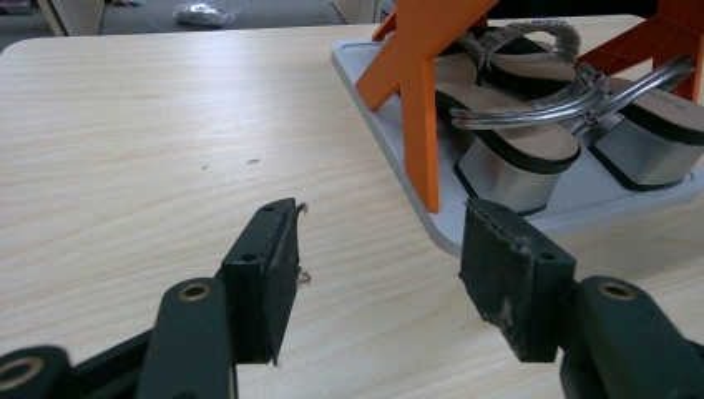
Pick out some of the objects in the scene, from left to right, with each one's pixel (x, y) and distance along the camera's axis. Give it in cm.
orange plastic rack: [422, 30]; 19.8 cm
silver high-heeled sandal: [517, 160]; 20.2 cm
gray plastic tray: [586, 197]; 25.4 cm
orange plastic rack: [678, 25]; 27.8 cm

